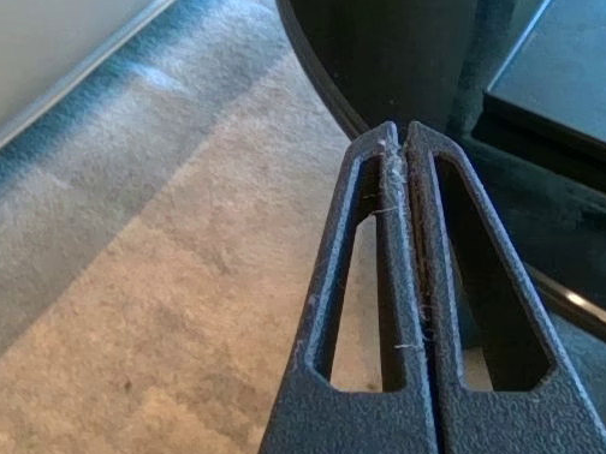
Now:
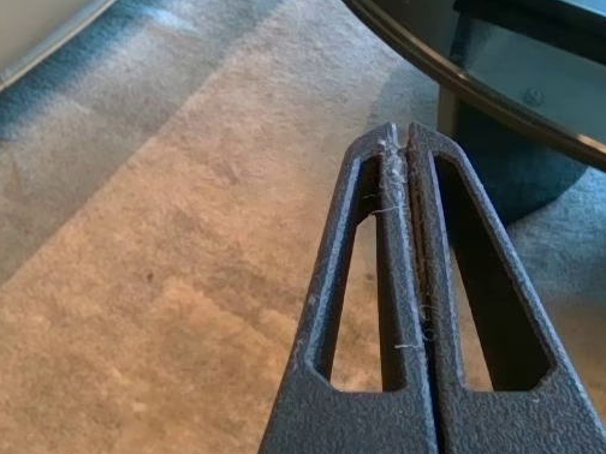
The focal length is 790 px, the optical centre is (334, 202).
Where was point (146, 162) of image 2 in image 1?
[127, 247]
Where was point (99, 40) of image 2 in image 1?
[81, 102]
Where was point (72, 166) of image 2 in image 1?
[47, 251]
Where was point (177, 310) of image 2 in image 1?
[156, 427]
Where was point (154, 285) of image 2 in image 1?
[132, 396]
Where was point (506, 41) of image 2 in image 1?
[536, 189]
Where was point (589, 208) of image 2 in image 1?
out of view
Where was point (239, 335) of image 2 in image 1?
out of view
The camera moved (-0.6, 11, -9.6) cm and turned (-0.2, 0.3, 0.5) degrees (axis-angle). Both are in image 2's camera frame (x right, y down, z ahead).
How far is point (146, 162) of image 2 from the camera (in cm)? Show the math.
Match in image 1: (127, 247)
Lens distortion: small
Corrected for the turn = (127, 247) rotated by (0.2, -0.3, -0.5) degrees = (123, 246)
Parallax in y = 246 − 162 = 84 px
Pixels from centre = 246 − 202 = 44 px
Depth = (focal length × move down − pixels from centre × move ahead) / parallax = (790 × 11 − 44 × (-9.6)) / 84 = (8690 − (-422.4)) / 84 = 9112.4 / 84 = 108.5 cm
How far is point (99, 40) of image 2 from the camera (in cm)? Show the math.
Match in image 1: (81, 102)
Lens distortion: small
Corrected for the turn = (81, 102) rotated by (0.2, -0.3, -0.5) degrees = (75, 101)
Parallax in y = 101 − 40 = 61 px
Pixels from centre = 101 − 202 = -101 px
Depth = (focal length × move down − pixels from centre × move ahead) / parallax = (790 × 11 − (-101) × (-9.6)) / 61 = (8690 − 969.6) / 61 = 7720.4 / 61 = 126.6 cm
